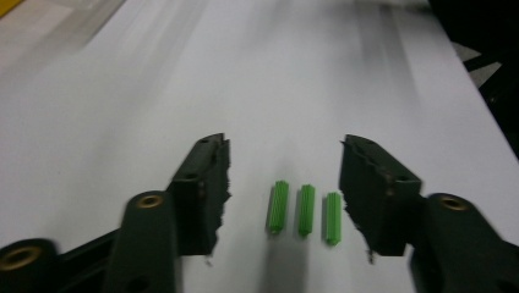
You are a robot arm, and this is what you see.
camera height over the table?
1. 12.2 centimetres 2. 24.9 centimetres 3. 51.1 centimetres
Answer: 1. 12.2 centimetres
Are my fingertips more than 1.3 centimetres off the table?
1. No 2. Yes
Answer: 2. Yes
